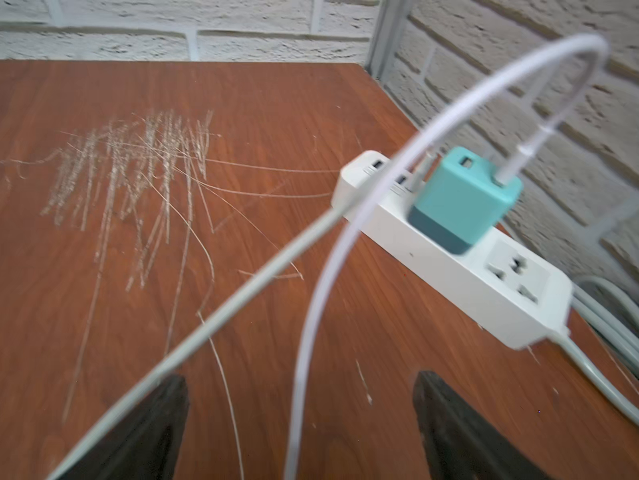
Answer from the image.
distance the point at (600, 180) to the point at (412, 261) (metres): 0.169
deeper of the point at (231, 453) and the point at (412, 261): point at (412, 261)
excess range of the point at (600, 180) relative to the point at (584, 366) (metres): 0.049
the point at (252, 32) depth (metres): 0.370
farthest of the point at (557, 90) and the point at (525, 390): point at (557, 90)
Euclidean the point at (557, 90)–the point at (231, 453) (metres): 0.345
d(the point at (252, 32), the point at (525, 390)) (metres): 0.464
